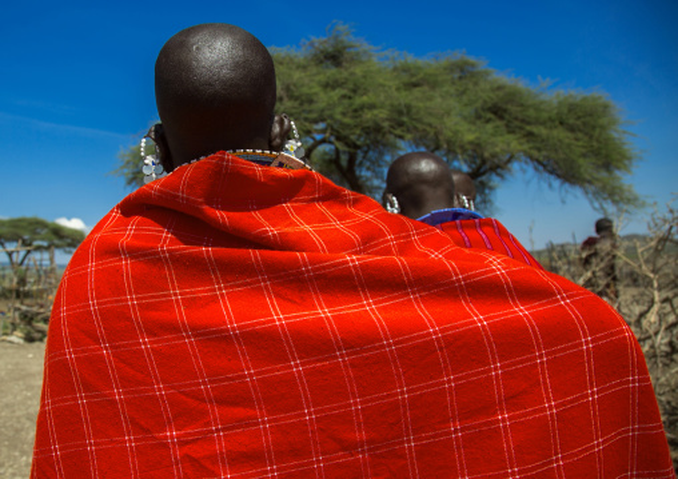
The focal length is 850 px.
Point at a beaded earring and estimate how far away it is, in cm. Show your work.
Position in the image: (151, 164)
Opposite edges: (143, 138), (155, 178)
Span in the image = √((155 − 143)² + (178 − 138)²) = 42 px
Real span ≈ 5.5 cm
Depth = focal length × real span / span in the image = 850 × 5.5 / 42 = 111.3 cm
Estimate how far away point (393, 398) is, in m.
1.008
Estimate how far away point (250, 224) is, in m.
1.031
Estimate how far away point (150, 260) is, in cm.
101.1
